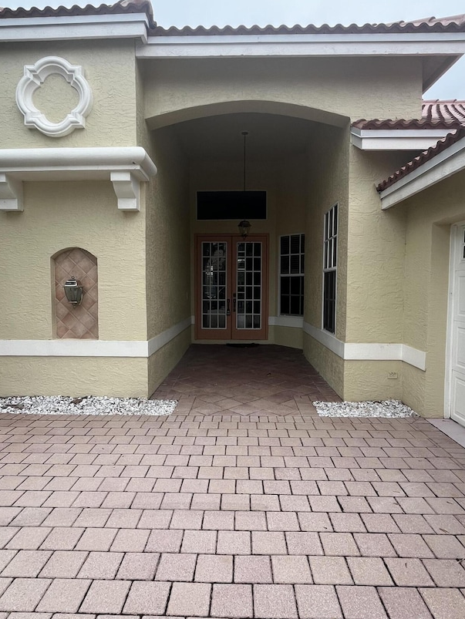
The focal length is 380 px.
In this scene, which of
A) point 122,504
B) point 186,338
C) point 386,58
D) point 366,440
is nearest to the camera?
point 122,504

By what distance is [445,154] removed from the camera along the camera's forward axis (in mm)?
3439

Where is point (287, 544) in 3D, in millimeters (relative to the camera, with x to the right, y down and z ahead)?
(338, 1451, 2348)

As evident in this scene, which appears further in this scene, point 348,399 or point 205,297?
point 205,297

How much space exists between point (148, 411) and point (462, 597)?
11.6ft

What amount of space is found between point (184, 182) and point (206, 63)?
152 inches

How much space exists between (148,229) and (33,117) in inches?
72.7

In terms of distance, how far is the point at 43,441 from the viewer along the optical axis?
3862 mm

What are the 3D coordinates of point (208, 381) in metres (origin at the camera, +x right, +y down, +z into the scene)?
(-0.38, 1.15, 6.05)

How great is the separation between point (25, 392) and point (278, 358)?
463 cm

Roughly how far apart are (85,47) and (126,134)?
1.16m

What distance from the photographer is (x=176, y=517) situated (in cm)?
261

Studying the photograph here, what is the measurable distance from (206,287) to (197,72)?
528 centimetres

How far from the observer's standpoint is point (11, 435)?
4.02 m

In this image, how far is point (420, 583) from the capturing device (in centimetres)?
204

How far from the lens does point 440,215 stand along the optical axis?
4.12m

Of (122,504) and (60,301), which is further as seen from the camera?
(60,301)

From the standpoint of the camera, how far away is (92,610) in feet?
6.11

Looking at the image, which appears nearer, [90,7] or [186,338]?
[90,7]

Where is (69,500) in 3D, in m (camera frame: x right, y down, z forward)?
(-1.20, 1.41, 2.81)

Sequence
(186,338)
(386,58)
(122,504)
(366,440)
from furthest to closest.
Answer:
(186,338)
(386,58)
(366,440)
(122,504)

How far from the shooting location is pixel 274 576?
209cm

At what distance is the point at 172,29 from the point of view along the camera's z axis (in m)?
4.54
